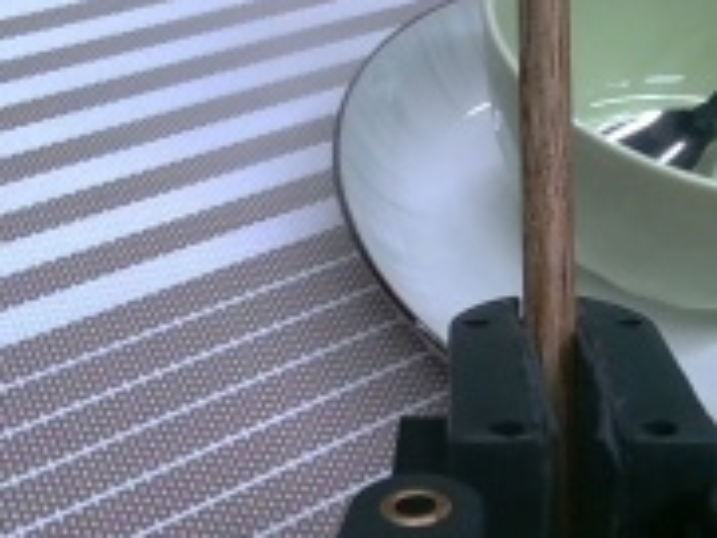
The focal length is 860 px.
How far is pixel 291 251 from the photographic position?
243 millimetres

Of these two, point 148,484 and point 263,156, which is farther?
point 263,156

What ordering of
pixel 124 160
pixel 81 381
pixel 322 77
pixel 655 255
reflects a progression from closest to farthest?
pixel 655 255, pixel 81 381, pixel 124 160, pixel 322 77

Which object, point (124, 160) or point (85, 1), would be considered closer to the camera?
point (124, 160)

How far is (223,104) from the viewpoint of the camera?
283 millimetres

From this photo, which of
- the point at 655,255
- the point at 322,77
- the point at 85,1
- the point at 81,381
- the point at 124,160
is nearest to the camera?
the point at 655,255

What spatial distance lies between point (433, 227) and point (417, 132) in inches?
1.28

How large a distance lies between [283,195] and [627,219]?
0.111 meters

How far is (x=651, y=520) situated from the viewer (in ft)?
0.208

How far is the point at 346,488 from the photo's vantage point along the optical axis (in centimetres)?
19.6

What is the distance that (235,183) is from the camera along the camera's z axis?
0.853 ft

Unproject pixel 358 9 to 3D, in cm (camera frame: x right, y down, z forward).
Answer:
(0.1, -9.3, 31.9)

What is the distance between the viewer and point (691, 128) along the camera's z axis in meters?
0.223

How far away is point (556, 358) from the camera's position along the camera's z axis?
0.081 m

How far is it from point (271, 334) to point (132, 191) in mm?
65

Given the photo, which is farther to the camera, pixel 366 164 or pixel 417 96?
pixel 417 96

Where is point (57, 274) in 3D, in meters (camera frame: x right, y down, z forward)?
(-0.078, 0.002, 0.237)

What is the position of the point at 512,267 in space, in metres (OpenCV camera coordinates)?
(0.042, 0.000, 0.231)

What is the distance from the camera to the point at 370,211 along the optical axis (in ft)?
0.726

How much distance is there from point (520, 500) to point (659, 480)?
1.1 cm

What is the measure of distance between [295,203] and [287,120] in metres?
0.037

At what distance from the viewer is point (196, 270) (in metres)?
0.238

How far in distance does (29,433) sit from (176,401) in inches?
1.30
